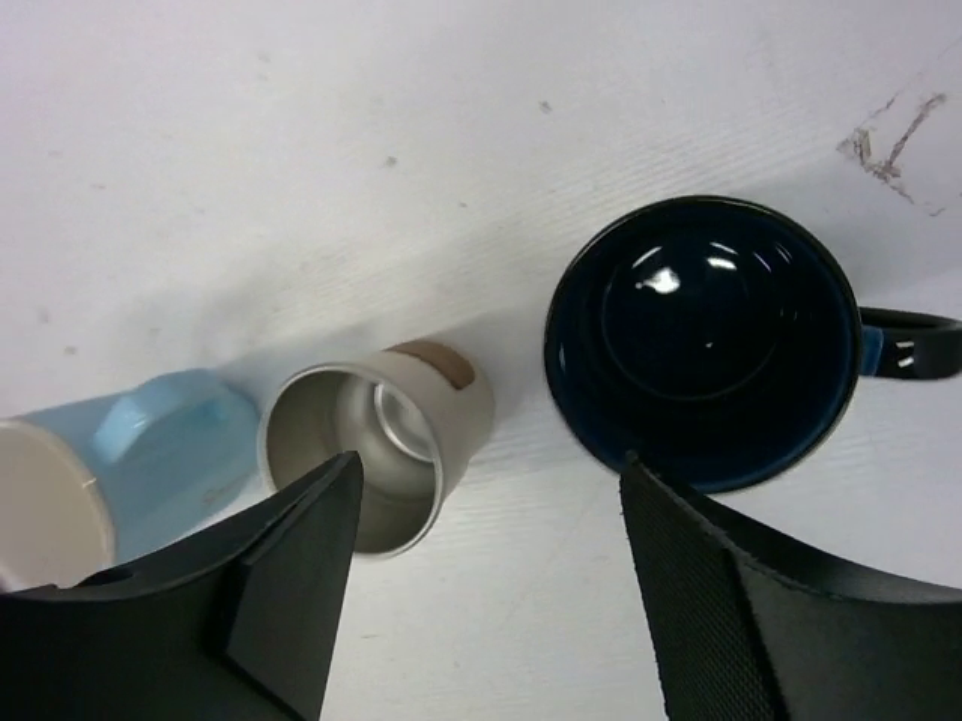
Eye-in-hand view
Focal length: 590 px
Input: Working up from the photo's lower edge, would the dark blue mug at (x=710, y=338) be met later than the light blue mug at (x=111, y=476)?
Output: Yes.
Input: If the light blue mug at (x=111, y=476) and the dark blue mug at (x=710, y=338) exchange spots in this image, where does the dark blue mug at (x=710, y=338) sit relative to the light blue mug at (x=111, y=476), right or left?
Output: Left.
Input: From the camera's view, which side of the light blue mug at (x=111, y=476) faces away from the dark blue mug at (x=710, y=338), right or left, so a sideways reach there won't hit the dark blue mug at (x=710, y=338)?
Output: Left.
